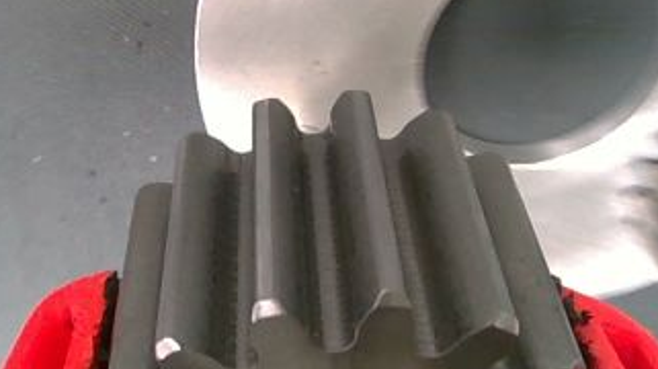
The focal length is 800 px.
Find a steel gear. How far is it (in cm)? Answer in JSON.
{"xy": [345, 337], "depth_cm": 7.0}
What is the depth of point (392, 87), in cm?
16.3
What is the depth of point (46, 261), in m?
0.194
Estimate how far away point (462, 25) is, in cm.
15.7
